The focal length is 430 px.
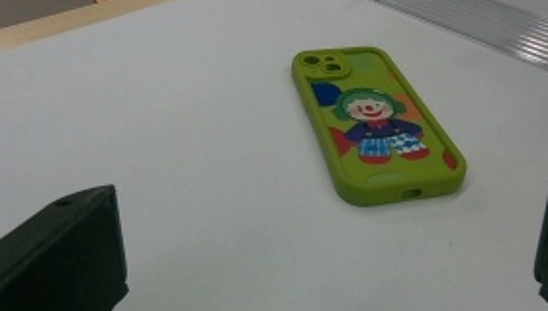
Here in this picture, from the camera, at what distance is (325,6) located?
42.8cm

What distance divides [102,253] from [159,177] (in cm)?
16.7

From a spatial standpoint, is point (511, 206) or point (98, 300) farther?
point (511, 206)

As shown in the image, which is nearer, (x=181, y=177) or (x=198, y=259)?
(x=198, y=259)

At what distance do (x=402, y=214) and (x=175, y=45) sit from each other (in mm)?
241

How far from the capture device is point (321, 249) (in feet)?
0.686

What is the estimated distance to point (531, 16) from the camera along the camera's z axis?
14.80 inches

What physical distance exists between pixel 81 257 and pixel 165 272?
128 millimetres

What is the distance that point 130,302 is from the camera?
0.618 feet

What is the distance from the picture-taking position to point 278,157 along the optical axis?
0.854 feet

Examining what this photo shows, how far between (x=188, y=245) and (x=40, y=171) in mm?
107

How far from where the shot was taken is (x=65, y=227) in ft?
0.244

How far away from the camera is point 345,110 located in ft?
0.912

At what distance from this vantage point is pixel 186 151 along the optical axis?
0.264 m

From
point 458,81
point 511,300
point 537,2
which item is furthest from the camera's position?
point 537,2

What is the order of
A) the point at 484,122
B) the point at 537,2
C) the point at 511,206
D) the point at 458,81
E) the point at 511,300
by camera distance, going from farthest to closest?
1. the point at 537,2
2. the point at 458,81
3. the point at 484,122
4. the point at 511,206
5. the point at 511,300

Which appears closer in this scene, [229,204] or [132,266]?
[132,266]

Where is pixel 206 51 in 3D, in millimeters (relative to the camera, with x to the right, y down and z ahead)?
(-55, -86, 358)

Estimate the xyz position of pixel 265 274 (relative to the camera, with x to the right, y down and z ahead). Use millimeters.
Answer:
(-4, 56, 198)

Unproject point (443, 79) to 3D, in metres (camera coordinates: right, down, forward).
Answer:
(0.133, -0.060, 0.329)

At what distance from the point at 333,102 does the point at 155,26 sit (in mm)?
198

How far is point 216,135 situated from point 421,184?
130 millimetres

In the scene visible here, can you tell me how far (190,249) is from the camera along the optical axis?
21.0 centimetres
